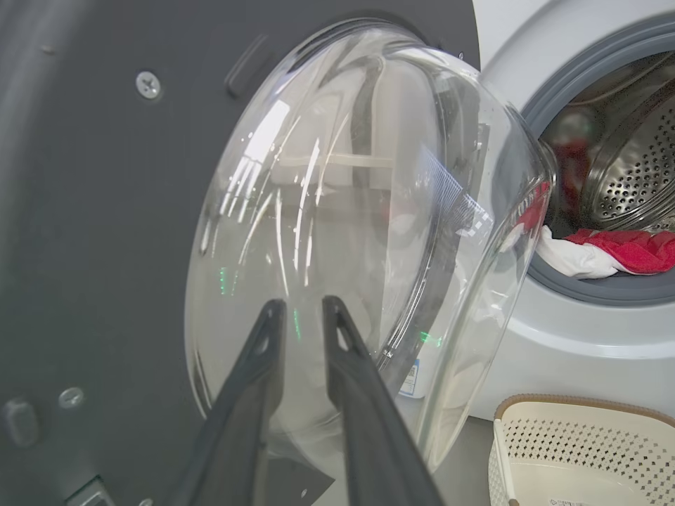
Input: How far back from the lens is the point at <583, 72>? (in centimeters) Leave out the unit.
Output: 34.3
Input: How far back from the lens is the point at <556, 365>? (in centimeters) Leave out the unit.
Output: 51.2
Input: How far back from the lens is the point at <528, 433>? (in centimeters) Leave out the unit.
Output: 54.5
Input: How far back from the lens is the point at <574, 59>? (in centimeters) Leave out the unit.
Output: 33.9
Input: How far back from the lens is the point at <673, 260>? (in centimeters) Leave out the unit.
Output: 44.9
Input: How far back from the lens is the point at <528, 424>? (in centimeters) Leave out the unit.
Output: 53.7
